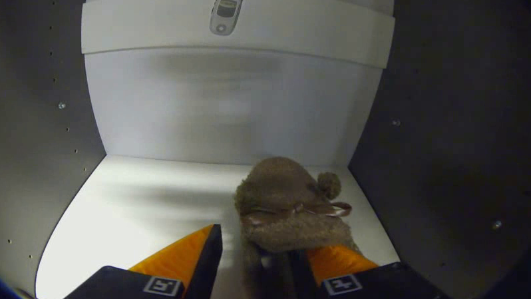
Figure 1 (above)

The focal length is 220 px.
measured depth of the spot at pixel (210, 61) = 19.2 cm
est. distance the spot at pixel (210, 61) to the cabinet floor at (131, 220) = 20.2 cm
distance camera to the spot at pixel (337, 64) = 20.0 cm
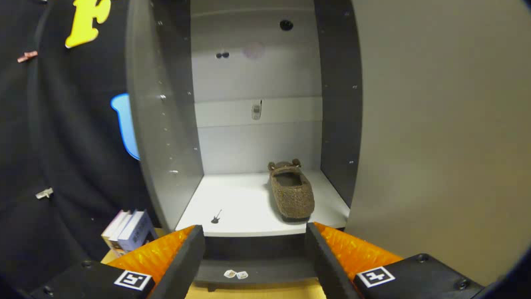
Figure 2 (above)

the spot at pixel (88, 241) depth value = 68.9 cm
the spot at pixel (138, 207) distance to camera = 72.8 cm
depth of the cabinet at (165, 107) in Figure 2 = 36.5 cm
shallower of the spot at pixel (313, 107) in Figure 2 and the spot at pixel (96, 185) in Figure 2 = the spot at pixel (313, 107) in Figure 2
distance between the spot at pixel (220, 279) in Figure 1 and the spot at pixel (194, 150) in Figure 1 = 17.6 cm
